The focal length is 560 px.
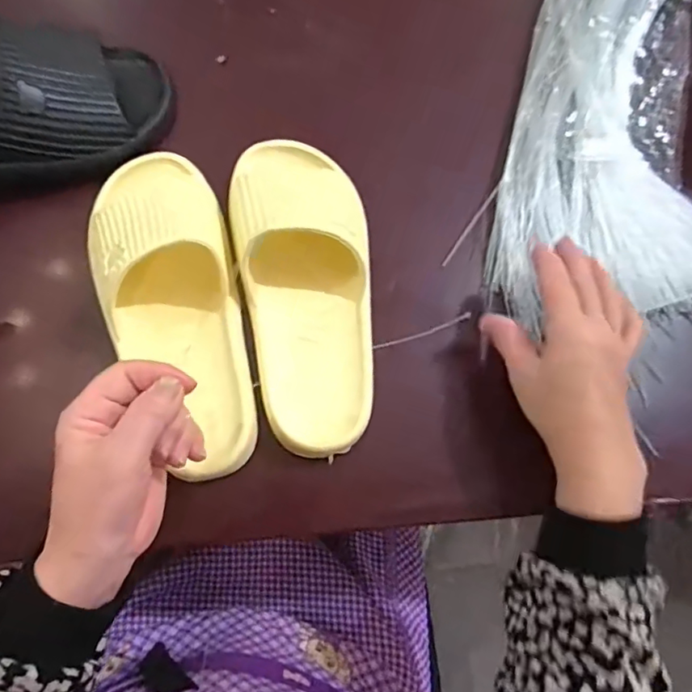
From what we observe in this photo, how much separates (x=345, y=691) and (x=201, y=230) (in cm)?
40.6

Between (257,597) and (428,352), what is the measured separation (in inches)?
11.94

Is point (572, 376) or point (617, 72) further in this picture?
point (617, 72)

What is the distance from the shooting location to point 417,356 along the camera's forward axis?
443 mm

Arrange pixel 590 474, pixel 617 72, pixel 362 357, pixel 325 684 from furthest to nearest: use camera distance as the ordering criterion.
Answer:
pixel 617 72 > pixel 325 684 > pixel 362 357 > pixel 590 474

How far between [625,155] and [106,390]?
446 mm

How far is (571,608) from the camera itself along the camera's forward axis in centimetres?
35.6

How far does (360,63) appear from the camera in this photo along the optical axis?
0.532 meters

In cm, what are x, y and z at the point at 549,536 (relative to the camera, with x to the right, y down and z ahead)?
(14.0, 13.4, 39.9)

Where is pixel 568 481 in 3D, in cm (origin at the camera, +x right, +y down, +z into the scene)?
(14.0, 8.7, 36.8)

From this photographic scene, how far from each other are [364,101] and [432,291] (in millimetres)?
197

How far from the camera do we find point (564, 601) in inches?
14.38

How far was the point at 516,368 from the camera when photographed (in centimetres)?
39.6

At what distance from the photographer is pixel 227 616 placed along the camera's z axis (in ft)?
1.655

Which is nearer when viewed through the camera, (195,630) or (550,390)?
(550,390)

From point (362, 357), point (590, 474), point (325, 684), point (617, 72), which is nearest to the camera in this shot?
point (590, 474)

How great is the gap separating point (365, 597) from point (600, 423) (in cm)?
32.8

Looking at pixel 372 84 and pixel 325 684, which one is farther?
pixel 372 84

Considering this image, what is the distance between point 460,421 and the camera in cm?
43.3

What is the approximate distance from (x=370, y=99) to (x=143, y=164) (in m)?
0.218

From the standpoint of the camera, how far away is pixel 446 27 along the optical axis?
0.547 m

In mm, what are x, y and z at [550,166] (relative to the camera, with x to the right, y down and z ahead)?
(166, -147, 490)

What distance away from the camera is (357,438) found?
40.5 centimetres
